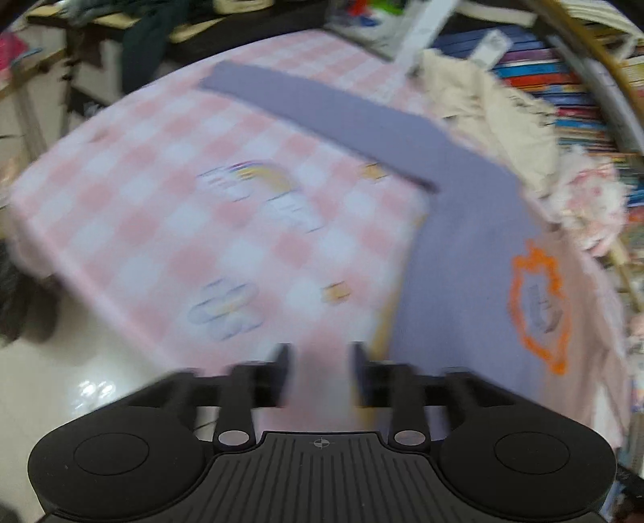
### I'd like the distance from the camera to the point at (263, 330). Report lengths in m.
around 0.180 m

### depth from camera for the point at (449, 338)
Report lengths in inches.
around 8.6 in

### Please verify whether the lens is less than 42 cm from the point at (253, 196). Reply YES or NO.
YES

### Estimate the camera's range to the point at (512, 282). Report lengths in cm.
around 28.0 cm

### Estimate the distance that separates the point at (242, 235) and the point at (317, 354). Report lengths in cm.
around 9.6 cm

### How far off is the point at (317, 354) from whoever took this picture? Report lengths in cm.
around 18.6 cm

